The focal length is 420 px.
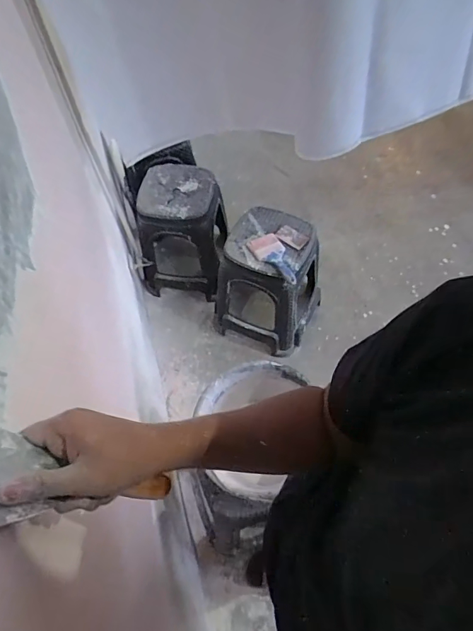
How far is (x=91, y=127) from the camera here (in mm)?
1303

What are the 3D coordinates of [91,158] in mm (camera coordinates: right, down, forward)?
(-434, -472, 1252)

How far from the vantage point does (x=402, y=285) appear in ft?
6.41

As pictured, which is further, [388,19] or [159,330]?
[159,330]

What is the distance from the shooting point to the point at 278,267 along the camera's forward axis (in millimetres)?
1379

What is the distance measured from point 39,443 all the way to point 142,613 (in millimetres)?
666

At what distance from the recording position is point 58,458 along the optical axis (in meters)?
0.34

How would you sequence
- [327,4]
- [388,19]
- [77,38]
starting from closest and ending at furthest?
[327,4]
[388,19]
[77,38]

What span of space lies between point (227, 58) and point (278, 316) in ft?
2.90

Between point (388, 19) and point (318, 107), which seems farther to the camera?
point (318, 107)

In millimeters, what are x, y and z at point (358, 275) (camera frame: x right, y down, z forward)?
(591, -194, 2022)

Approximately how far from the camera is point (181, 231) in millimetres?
1620

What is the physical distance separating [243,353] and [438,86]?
44.75 inches

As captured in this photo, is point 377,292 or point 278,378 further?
point 377,292

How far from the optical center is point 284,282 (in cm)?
137.8

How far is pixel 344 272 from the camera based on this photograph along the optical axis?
2.04 metres

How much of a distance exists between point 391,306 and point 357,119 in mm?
1003

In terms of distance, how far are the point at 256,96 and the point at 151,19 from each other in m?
0.29

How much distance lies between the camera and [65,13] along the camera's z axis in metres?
0.91

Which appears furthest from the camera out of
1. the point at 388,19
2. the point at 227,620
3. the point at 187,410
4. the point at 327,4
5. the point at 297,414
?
the point at 187,410

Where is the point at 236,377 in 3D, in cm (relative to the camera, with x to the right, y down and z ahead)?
(0.1, 14.6, 97.9)

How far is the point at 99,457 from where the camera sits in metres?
0.33

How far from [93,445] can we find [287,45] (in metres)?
0.81
